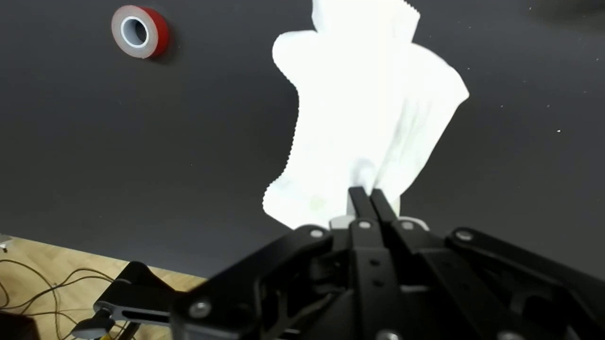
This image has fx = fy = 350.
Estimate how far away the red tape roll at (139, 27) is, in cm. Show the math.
Real size ~ 5.7 cm
Edge pixels: (112, 31), (168, 31)
Size in pixels = 168 - 112 = 56 px
Distance from the camera = focal length * real size / size in pixels = 350 * 5.7 / 56 = 35.6 cm
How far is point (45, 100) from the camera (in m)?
0.44
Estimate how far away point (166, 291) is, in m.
0.31
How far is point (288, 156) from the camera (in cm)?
43.0
